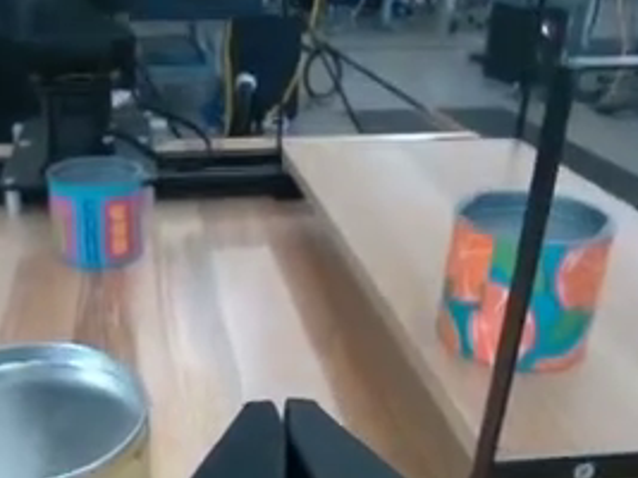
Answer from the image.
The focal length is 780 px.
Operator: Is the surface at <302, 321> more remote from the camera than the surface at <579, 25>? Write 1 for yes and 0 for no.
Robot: 0
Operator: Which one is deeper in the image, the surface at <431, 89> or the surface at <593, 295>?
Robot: surface at <431, 89>
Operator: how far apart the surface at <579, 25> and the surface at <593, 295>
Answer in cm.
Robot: 419.1
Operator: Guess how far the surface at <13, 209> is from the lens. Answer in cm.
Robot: 60.1
